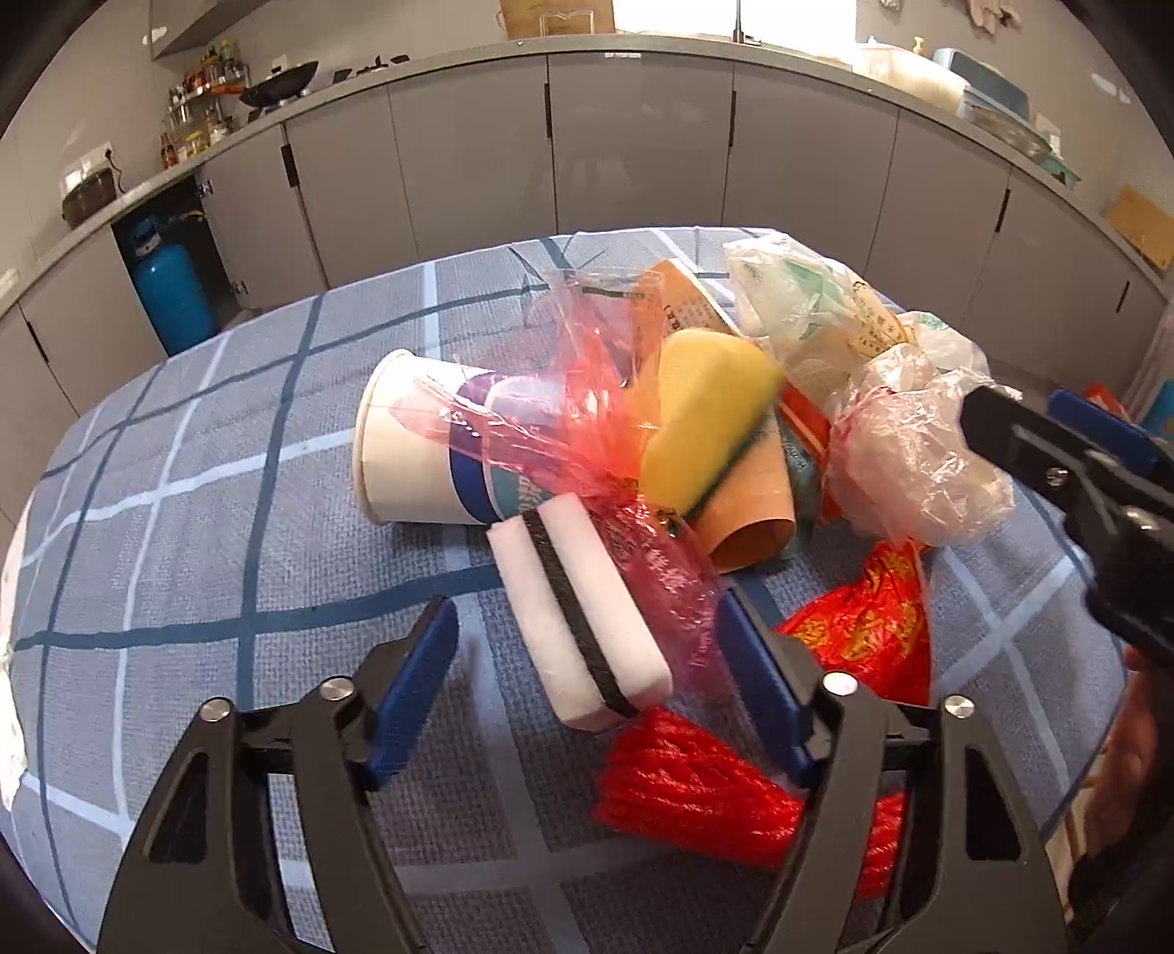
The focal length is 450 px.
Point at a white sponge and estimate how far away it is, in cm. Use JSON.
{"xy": [601, 667], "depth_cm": 9.4}
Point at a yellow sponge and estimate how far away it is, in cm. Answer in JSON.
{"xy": [719, 385], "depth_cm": 13.4}
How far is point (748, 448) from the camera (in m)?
0.14
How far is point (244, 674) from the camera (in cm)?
13.6
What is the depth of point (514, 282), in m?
0.31
